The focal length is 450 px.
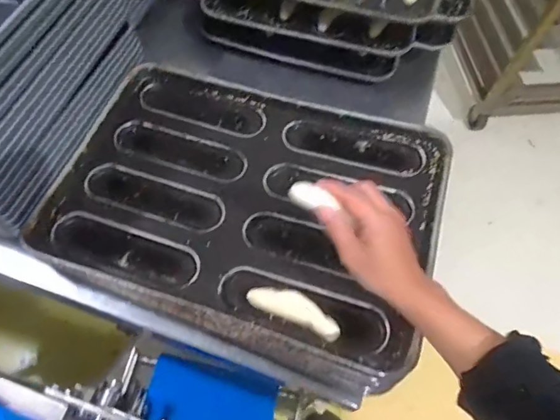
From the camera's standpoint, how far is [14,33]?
535mm

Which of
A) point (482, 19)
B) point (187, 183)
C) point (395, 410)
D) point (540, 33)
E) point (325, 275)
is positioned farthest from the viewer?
point (482, 19)

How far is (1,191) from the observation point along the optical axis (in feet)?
1.851

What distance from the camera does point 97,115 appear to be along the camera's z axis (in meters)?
0.686

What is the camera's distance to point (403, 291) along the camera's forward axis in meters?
0.445

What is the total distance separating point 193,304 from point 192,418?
27.0 cm

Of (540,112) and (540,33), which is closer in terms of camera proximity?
(540,33)

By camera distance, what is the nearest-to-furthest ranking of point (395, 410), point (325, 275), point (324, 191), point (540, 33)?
point (324, 191) → point (325, 275) → point (395, 410) → point (540, 33)

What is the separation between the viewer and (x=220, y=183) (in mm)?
670

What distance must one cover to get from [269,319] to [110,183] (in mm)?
309

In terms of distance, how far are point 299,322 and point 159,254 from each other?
8.28 inches

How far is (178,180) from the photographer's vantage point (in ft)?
2.186

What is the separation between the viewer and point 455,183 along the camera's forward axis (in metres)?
2.164

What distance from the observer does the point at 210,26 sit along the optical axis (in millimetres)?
872

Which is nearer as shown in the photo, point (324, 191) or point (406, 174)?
point (324, 191)

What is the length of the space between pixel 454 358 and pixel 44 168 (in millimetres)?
559

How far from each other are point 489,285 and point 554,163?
0.649 m

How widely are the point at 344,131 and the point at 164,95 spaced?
307 mm

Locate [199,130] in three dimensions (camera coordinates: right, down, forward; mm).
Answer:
(-131, -129, 722)

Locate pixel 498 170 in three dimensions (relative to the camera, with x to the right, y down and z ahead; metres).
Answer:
(0.975, -0.179, 2.085)

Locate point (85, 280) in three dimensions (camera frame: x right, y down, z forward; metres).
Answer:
(-0.257, 0.093, 0.578)

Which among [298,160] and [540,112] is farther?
[540,112]

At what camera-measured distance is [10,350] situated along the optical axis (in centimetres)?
131.8
